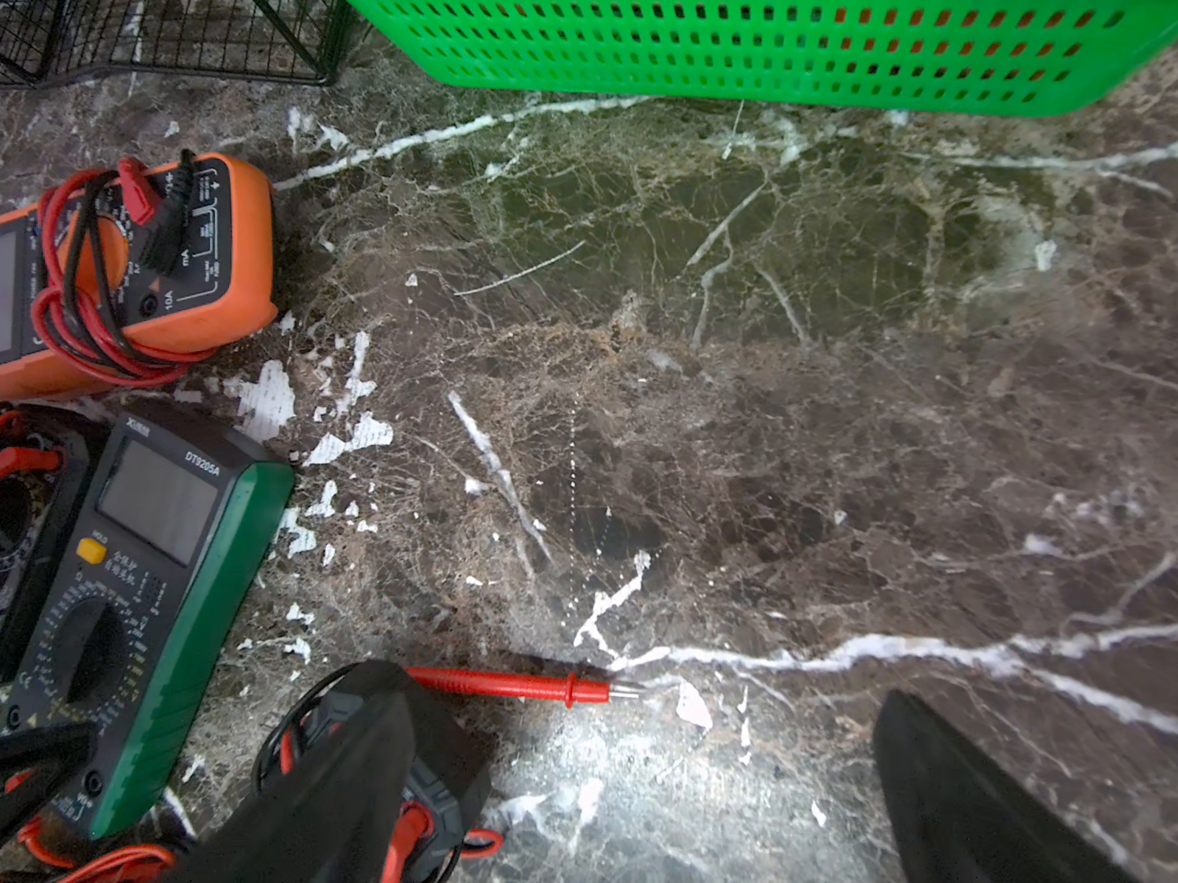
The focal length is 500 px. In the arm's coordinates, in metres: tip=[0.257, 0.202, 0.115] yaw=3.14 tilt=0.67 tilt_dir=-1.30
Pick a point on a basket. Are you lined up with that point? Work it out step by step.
Basket: pixel (981, 57)
Spot straight below the gripper: (698, 630)
Gap right in the picture: about 0.099 m
Gap up in the picture: about 0.178 m
Picture right, in the arm's axes = (cos(yaw), sin(yaw)) = (cos(3.14), sin(3.14)) = (-1.000, 0.002)
Picture up, in the arm's axes = (-sin(yaw), cos(yaw)) = (-0.002, -1.000)
Move = gap right * picture right + gap up * picture up = 0.099 * (-1.000, 0.002) + 0.178 * (-0.002, -1.000) = (-0.099, -0.178) m
Target = tip + move = (0.257, 0.202) + (-0.099, -0.178) = (0.158, 0.024) m
Distance to move = sqrt((-0.099)^2 + (-0.178)^2) = 0.204 m
Lined up (within 0.02 m)? 0.204 >= 0.02, so no
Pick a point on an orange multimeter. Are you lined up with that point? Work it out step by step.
Orange multimeter: pixel (201, 305)
Spot straight below the gripper: (698, 630)
Gap right in the picture: about -0.207 m
Gap up in the picture: about 0.124 m
Picture right, in the arm's axes = (cos(yaw), sin(yaw)) = (cos(3.14), sin(3.14)) = (-1.000, 0.002)
Picture up, in the arm's axes = (-sin(yaw), cos(yaw)) = (-0.002, -1.000)
Move = gap right * picture right + gap up * picture up = -0.207 * (-1.000, 0.002) + 0.124 * (-0.002, -1.000) = (0.207, -0.124) m
Target = tip + move = (0.257, 0.202) + (0.207, -0.124) = (0.464, 0.078) m
Distance to move = sqrt(0.207^2 + (-0.124)^2) = 0.241 m
Lined up (within 0.02 m)? 0.241 >= 0.02, so no
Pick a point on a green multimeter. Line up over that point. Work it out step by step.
Green multimeter: pixel (182, 510)
Spot straight below the gripper: (698, 630)
Gap right in the picture: about -0.227 m
Gap up in the picture: about 0.043 m
Picture right, in the arm's axes = (cos(yaw), sin(yaw)) = (cos(3.14), sin(3.14)) = (-1.000, 0.002)
Picture up, in the arm's axes = (-sin(yaw), cos(yaw)) = (-0.002, -1.000)
Move = gap right * picture right + gap up * picture up = -0.227 * (-1.000, 0.002) + 0.043 * (-0.002, -1.000) = (0.227, -0.043) m
Target = tip + move = (0.257, 0.202) + (0.227, -0.043) = (0.484, 0.159) m
Distance to move = sqrt(0.227^2 + (-0.043)^2) = 0.231 m
Lined up already (within 0.02 m)? 0.231 >= 0.02, so no
